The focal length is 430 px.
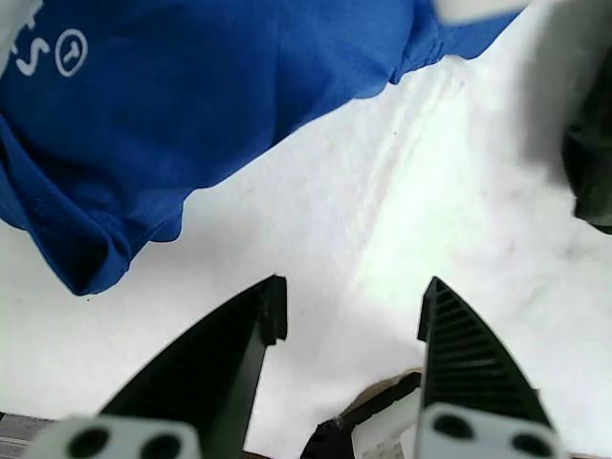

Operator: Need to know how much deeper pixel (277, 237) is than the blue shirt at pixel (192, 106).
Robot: 77mm
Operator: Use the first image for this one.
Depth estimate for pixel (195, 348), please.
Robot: 100mm
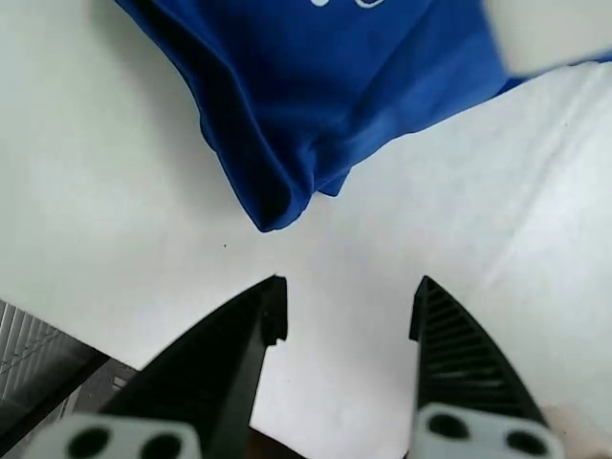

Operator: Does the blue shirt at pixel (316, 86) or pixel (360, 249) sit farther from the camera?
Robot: Pixel (360, 249)
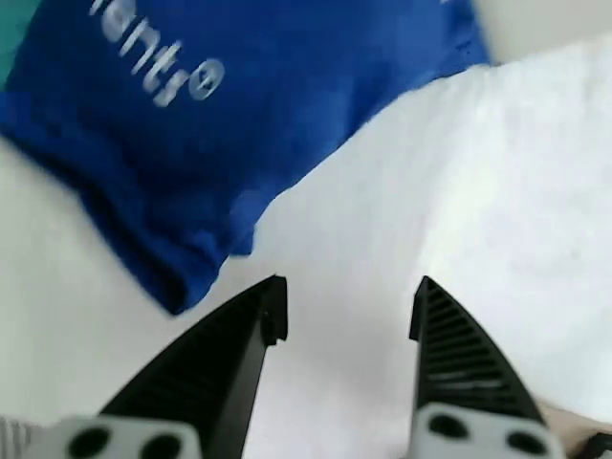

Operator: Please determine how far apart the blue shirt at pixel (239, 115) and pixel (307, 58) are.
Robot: 32mm
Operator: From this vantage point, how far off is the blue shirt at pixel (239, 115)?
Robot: 156mm
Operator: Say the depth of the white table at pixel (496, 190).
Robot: 196mm
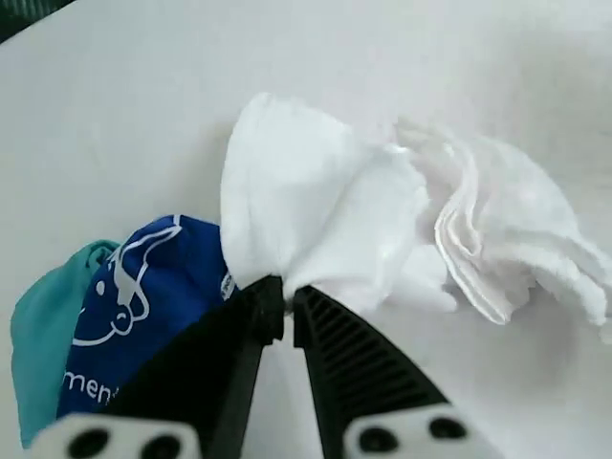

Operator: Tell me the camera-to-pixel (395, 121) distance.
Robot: 326mm
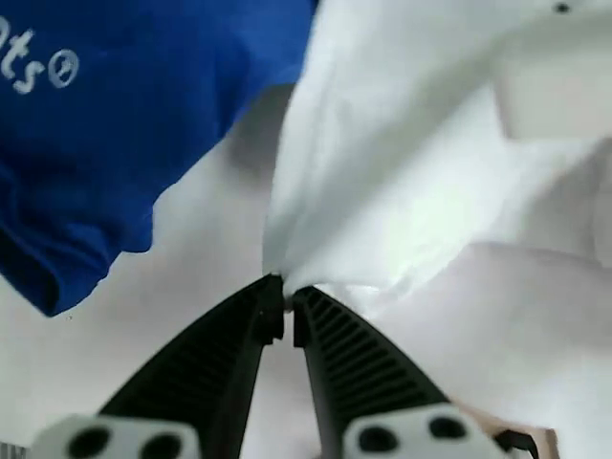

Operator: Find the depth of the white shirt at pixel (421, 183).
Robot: 163mm
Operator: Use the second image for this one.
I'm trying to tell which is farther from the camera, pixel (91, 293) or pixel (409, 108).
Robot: Pixel (91, 293)
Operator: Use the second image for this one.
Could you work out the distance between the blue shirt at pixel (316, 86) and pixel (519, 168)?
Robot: 100mm
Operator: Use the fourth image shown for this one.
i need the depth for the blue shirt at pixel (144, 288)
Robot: 299mm
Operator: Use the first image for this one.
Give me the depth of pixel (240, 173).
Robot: 182mm
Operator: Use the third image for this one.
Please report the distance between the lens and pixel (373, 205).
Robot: 206mm
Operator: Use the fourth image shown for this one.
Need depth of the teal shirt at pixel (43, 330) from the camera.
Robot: 349mm
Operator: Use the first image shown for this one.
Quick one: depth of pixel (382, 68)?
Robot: 112mm
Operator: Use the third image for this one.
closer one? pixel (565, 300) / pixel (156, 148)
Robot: Pixel (156, 148)
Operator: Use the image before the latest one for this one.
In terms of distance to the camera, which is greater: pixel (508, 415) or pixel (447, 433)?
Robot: Pixel (508, 415)
